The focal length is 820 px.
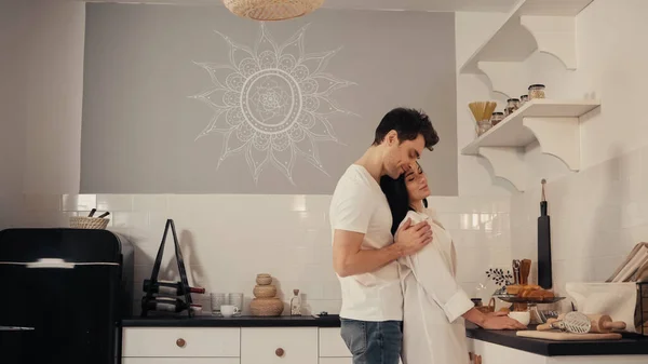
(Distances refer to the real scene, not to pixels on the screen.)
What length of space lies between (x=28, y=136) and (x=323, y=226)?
1749mm

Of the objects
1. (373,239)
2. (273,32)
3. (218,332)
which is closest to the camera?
(373,239)

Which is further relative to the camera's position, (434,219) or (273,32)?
(273,32)

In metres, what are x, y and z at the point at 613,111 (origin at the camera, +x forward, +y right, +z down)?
(3.40, 1.20, -0.29)

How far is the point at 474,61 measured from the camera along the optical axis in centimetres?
462

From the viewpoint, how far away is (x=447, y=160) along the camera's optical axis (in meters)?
4.82

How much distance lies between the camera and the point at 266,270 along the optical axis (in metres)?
4.70

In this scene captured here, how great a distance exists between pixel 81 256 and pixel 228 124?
3.88ft

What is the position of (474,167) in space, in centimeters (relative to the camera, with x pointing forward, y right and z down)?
(480, 88, -8)

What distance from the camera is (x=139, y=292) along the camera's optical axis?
466cm

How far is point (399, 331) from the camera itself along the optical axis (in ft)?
8.83

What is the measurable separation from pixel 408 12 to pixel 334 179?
1.12 m

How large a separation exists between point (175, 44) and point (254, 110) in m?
0.62

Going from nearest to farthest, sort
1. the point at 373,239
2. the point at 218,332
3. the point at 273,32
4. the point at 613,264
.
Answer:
1. the point at 373,239
2. the point at 613,264
3. the point at 218,332
4. the point at 273,32

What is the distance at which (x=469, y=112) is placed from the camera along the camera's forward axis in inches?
191

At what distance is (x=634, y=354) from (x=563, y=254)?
155cm

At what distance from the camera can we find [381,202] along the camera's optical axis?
2762 mm

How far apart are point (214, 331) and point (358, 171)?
5.62 ft

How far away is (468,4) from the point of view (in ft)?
15.8

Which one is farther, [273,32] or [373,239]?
[273,32]

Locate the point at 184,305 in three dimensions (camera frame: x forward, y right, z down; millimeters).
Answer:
(4426, -754, 664)

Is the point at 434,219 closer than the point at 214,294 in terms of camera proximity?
Yes

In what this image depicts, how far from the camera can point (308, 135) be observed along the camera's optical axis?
482 cm
